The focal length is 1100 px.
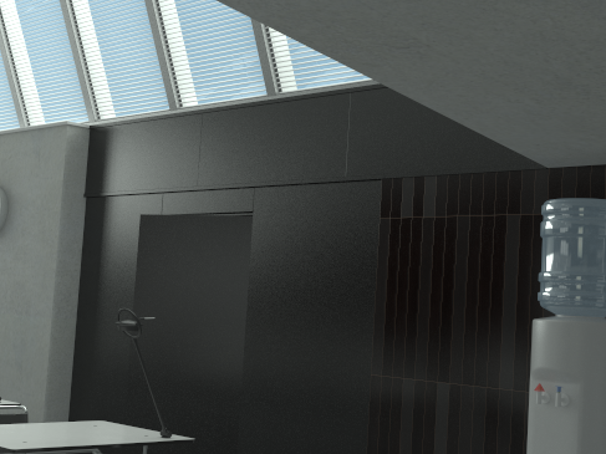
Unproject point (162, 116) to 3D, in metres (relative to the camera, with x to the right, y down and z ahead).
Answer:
(-0.99, -0.78, 7.73)

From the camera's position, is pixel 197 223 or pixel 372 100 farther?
pixel 197 223

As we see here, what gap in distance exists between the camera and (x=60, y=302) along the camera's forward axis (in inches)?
321

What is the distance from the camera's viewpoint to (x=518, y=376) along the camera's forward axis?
550 centimetres

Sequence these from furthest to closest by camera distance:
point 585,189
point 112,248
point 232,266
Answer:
1. point 112,248
2. point 232,266
3. point 585,189

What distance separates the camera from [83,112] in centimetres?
847

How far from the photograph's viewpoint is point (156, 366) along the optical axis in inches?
286

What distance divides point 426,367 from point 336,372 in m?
0.66

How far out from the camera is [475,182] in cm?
579

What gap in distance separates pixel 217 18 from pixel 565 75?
342cm

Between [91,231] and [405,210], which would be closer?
[405,210]

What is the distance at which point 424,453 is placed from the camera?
19.2ft

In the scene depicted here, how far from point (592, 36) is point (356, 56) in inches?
37.4

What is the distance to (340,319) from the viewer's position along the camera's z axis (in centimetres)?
638

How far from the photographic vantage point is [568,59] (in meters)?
4.03

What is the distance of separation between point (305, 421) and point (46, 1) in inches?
155

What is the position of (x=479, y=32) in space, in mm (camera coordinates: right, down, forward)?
(621, -683, 3913)

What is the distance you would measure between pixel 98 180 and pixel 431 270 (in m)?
3.22

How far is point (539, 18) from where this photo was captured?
371 cm

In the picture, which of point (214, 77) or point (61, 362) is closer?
point (214, 77)

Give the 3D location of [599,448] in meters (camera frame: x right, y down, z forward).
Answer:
(1.25, 0.94, 4.75)

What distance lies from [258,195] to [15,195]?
2.60 meters

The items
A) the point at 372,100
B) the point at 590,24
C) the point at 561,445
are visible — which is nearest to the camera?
the point at 590,24
